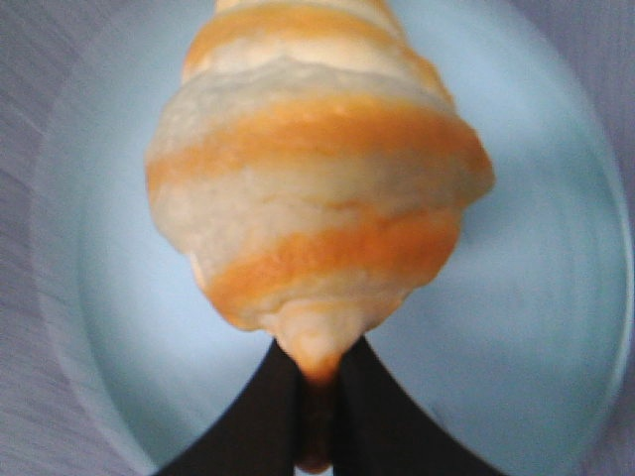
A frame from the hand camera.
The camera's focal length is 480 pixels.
Could you tell me how far apart point column 10, row 359 and point column 386, row 87 really are?
That's roughly 19.6 cm.

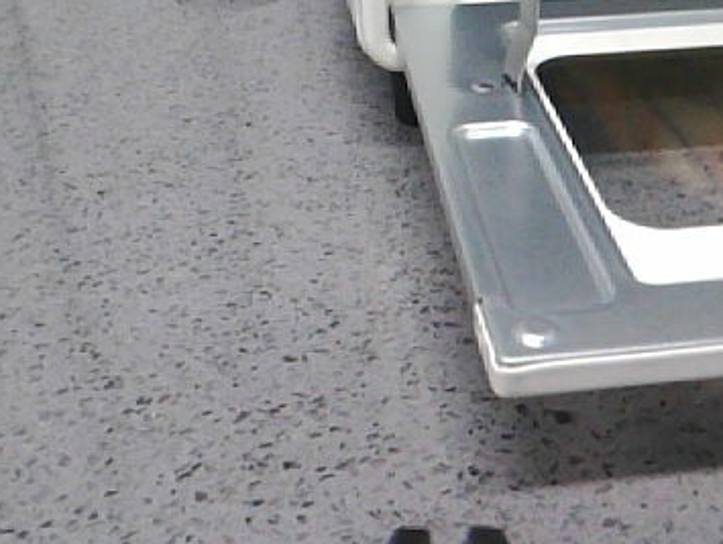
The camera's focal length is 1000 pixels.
Could you tell me how far apart point column 449, row 298 and point column 243, row 512 really are?
That's roughly 8.0 cm.

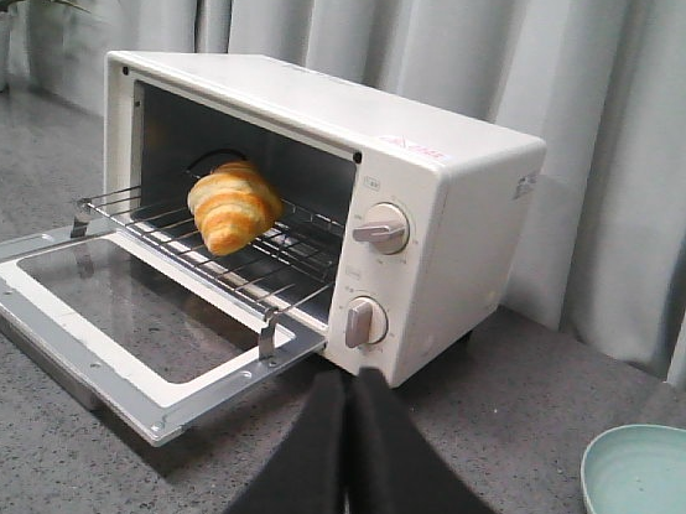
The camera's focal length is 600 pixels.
Could you tell me how far apart point column 74, row 229 and point column 386, row 95 really are?
That's roughly 32.9 cm.

